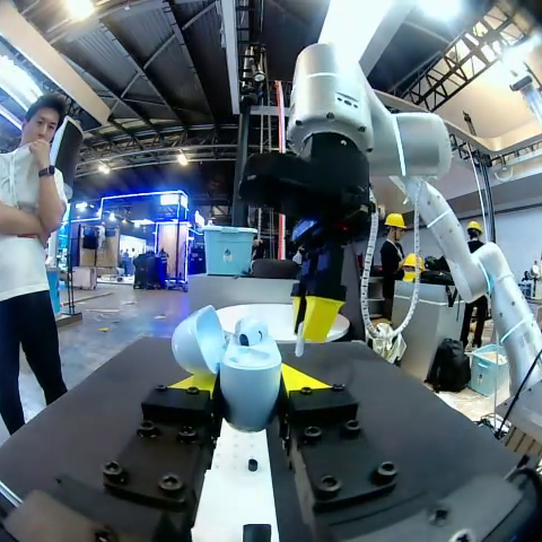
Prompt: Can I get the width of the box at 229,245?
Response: 29 centimetres

